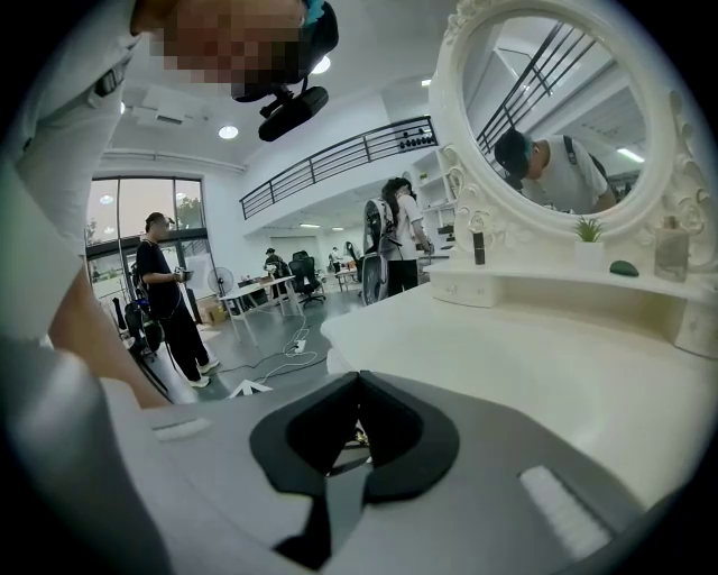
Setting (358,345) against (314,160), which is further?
(314,160)

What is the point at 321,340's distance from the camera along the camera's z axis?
1963 mm

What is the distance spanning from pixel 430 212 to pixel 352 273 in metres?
2.61

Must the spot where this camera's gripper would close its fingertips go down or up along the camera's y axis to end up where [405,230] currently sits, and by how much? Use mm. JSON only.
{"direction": "up", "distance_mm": 487}

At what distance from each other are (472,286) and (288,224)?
227.40 inches

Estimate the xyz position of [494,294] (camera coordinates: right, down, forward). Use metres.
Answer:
(0.295, 0.017, 0.310)

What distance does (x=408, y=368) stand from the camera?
228 mm

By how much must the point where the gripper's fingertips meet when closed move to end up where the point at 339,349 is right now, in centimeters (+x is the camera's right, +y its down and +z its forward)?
(-2.9, 7.0, 21.4)

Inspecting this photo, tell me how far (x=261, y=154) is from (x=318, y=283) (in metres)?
4.73

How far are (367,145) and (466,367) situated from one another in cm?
459.0

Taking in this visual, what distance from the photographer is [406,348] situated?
0.28 meters

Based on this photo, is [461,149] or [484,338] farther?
[461,149]

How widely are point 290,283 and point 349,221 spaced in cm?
305.3

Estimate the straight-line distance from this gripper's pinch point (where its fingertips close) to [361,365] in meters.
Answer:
0.17

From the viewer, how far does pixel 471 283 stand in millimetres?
335

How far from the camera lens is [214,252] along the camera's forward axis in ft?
13.54

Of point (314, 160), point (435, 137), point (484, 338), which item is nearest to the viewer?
point (484, 338)

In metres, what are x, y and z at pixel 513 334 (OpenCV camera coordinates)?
(0.262, 0.080, 0.222)

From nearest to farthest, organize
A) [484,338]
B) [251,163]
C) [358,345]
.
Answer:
[484,338] → [358,345] → [251,163]

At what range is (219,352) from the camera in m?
2.04

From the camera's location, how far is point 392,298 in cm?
55.1

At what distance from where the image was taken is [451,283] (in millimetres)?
378

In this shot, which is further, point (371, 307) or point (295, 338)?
point (295, 338)

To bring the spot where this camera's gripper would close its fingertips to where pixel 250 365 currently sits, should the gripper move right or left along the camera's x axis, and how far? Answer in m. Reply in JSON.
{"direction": "left", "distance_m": 1.199}

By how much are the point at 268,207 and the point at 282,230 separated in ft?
3.35

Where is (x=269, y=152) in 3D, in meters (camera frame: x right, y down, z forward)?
(-2.694, -4.128, 4.050)

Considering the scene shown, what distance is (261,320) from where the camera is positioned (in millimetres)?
3138
